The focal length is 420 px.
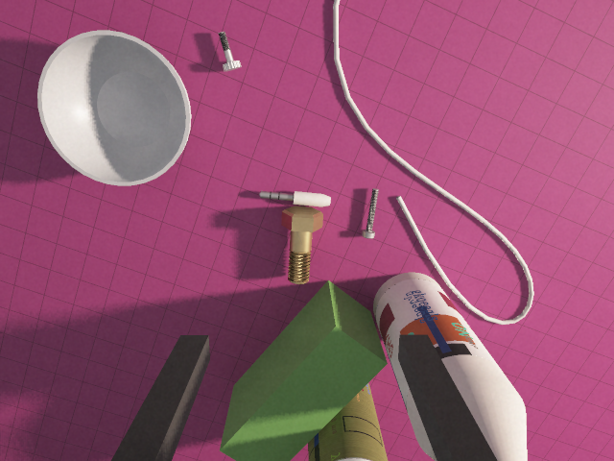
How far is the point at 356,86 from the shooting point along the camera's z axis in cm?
35.0

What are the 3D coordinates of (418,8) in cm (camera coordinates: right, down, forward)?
(8.8, -17.5, 33.3)

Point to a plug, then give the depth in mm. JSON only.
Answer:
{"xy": [299, 198], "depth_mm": 367}

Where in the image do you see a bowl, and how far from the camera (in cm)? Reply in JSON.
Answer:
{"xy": [113, 108], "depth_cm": 34.8}

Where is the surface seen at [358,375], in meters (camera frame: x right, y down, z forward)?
(0.041, 0.115, 0.337)

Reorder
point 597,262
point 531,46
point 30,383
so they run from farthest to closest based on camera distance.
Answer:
point 30,383
point 597,262
point 531,46

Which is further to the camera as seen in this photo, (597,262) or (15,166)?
(597,262)

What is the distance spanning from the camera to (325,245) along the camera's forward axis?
15.46 inches

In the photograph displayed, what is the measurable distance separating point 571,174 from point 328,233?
0.728 ft

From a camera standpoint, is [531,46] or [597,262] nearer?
[531,46]

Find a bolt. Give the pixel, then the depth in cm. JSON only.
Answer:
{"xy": [300, 239], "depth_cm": 36.4}

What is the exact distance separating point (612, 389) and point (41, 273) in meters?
0.588

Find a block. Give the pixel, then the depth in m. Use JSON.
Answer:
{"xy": [303, 378], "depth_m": 0.338}

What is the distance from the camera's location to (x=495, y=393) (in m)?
0.248

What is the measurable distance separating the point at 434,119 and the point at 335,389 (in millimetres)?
238

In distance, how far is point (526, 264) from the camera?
399 millimetres

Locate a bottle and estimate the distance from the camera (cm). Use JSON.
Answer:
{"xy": [460, 356], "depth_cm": 27.4}

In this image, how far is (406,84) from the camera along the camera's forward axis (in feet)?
1.149

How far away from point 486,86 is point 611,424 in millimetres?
394

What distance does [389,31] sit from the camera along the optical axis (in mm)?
338

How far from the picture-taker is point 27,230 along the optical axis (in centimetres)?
38.3

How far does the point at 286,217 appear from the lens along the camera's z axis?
360 millimetres
